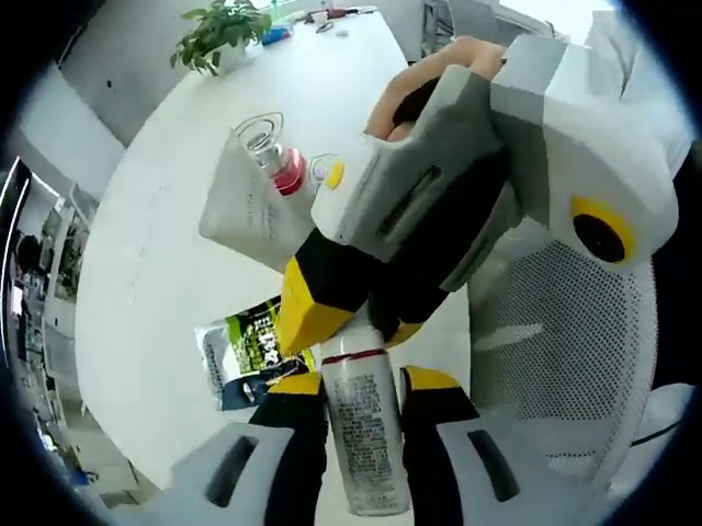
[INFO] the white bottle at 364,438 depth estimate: 7.2cm
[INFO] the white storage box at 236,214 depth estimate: 9.1cm
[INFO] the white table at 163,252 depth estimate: 31.0cm
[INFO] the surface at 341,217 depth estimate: 6.2cm
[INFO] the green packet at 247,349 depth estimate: 24.1cm
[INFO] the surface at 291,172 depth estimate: 14.6cm
